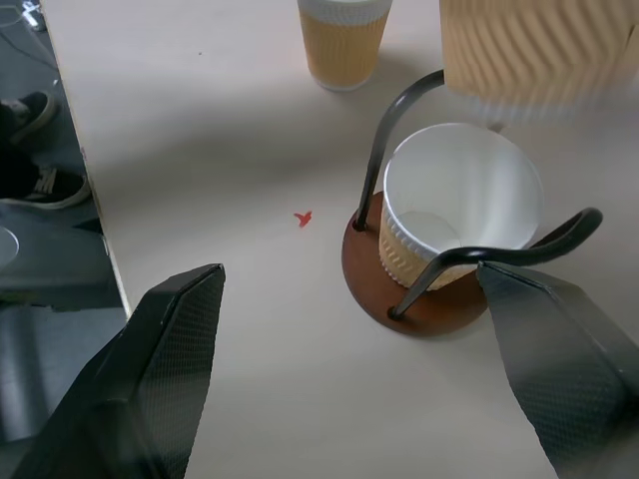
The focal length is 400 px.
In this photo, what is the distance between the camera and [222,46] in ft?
1.11

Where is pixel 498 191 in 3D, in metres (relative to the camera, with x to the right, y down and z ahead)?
(0.096, -0.025, 0.206)

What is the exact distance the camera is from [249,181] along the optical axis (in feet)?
0.96

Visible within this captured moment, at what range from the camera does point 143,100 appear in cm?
31.9

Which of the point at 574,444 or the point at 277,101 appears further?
the point at 277,101

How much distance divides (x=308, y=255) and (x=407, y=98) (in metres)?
0.13

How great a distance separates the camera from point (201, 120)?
1.025 ft

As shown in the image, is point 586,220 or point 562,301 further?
point 586,220

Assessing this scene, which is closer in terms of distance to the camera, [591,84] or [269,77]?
[591,84]

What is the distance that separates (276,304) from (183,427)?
0.19 metres

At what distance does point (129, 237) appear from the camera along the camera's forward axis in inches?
10.95

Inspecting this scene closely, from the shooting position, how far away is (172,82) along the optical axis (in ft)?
1.07

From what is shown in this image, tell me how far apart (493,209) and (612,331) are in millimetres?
158

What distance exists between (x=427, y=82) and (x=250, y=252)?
0.523 ft

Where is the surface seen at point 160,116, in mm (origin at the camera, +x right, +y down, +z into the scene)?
(-123, -99, 314)

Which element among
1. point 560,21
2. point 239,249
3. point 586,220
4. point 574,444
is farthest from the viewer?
point 239,249

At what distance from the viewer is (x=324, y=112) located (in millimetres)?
316

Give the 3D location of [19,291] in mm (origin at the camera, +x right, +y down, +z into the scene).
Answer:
(-301, 53, 399)

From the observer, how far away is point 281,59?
0.34 metres

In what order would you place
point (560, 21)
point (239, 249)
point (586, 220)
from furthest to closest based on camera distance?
point (239, 249), point (586, 220), point (560, 21)

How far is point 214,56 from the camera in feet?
1.10

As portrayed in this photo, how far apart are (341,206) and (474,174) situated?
99 mm

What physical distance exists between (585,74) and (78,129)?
0.34 m
